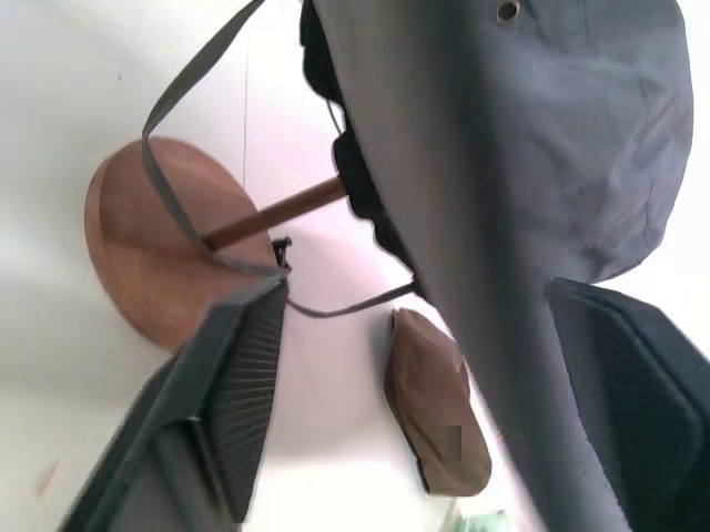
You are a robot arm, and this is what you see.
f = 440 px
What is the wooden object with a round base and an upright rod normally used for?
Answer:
Holding or displaying a hat
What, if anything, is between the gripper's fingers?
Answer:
The brim of a gray hat
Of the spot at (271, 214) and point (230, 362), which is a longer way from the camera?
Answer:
the spot at (271, 214)
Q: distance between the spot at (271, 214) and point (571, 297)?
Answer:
roughly 22.4 cm
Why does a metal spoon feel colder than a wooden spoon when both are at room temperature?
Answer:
Metal conducts heat away from your hand faster than wood does.
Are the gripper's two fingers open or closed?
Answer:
Open
